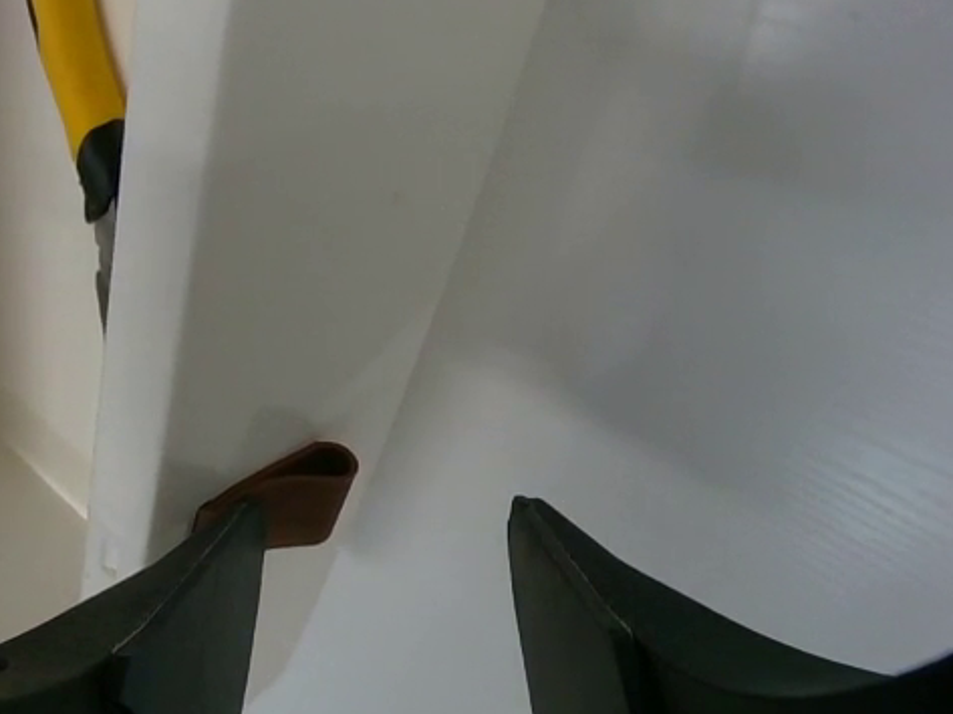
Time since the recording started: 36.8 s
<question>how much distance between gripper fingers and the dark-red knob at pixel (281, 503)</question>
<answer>approximately 2.2 cm</answer>
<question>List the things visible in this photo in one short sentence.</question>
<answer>The photo shows two dark gripper fingers, a brown looped pull tab, a white panel with a raised edge, and part of a yellow-and-black handled tool.</answer>
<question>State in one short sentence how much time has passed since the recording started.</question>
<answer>36.8 seconds have passed since the recording started.</answer>
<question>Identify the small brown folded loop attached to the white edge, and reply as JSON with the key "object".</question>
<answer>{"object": "leather-like pull tab"}</answer>
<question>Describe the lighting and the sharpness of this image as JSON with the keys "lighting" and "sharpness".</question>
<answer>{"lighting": "dim and soft, with faint shadows", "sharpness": "slightly soft"}</answer>
